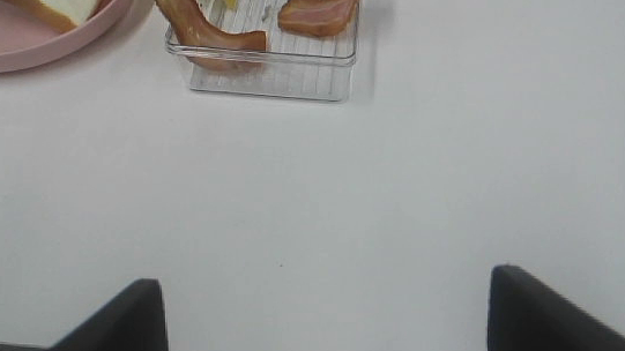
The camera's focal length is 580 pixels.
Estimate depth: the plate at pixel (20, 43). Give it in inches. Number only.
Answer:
17.7
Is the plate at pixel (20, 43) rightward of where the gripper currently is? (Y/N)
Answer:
N
